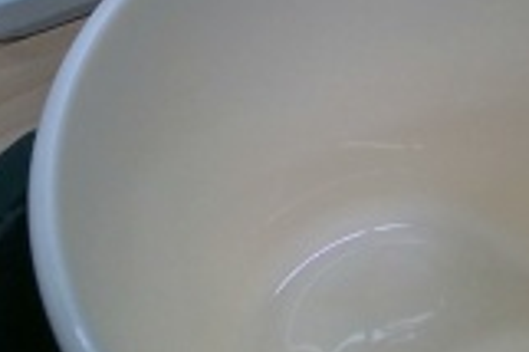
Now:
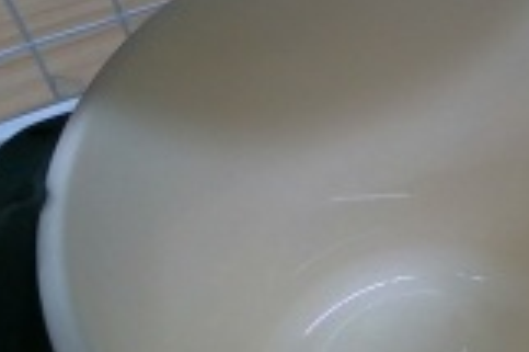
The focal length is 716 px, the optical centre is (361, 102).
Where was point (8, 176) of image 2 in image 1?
on the gripper
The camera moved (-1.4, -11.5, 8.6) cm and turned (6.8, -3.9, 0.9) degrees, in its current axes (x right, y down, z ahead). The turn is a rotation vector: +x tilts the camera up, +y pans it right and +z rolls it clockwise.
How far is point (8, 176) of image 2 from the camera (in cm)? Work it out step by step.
In image 1: it moves with the camera, so can't triangulate
Estimated depth ≈ 7.4 cm
